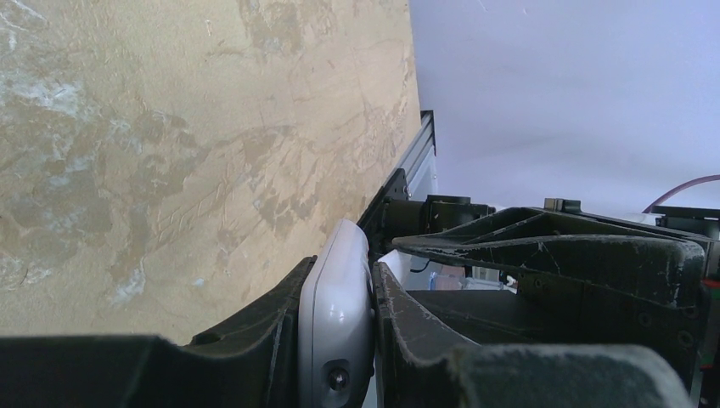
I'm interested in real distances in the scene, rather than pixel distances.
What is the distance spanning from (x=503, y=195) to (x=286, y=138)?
0.58m

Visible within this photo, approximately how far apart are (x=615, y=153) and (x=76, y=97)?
0.75m

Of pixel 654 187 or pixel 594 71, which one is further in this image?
pixel 654 187

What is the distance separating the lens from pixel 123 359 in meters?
0.03

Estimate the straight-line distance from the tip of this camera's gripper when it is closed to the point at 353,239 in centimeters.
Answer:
1.2

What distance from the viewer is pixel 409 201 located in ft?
1.66

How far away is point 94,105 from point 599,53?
2.153 ft

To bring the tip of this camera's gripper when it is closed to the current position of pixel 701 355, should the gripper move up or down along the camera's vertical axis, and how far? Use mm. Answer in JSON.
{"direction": "down", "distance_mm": 25}

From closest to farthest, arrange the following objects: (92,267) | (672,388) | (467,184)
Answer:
(672,388), (92,267), (467,184)

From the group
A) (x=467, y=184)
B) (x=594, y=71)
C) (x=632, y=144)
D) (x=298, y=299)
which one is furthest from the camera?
(x=467, y=184)

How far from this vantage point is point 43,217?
0.16 metres

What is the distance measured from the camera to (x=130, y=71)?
0.19 m

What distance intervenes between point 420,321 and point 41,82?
19.1cm

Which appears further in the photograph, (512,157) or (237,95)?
(512,157)

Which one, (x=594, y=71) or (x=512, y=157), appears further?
(x=512, y=157)

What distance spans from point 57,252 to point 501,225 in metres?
0.22

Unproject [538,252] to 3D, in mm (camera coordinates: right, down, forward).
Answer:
(74, 19, 155)

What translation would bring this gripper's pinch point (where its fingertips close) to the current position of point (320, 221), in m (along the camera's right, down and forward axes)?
(-0.039, -0.009, 0.235)

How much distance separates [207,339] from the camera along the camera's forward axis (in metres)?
0.07

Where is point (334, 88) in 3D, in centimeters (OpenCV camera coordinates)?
(-3.4, -12.5, 38.6)

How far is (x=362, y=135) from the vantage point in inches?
18.07

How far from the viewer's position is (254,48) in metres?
0.28

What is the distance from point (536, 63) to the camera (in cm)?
60.4

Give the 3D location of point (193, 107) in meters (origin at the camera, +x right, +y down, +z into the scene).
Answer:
(-0.110, -0.063, 0.231)

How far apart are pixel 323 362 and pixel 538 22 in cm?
64.5

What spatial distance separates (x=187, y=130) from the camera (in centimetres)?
22.8

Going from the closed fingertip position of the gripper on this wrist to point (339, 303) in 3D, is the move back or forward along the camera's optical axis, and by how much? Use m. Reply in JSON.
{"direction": "back", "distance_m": 0.051}
